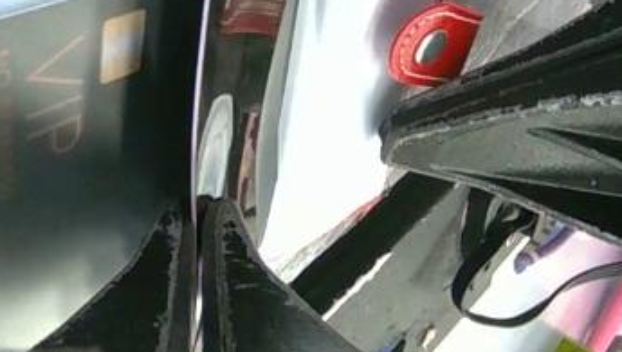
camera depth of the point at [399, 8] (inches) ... 7.6
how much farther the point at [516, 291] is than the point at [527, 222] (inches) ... 3.9
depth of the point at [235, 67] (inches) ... 5.8
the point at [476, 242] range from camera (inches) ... 13.1
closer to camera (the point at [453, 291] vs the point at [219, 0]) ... point at [219, 0]
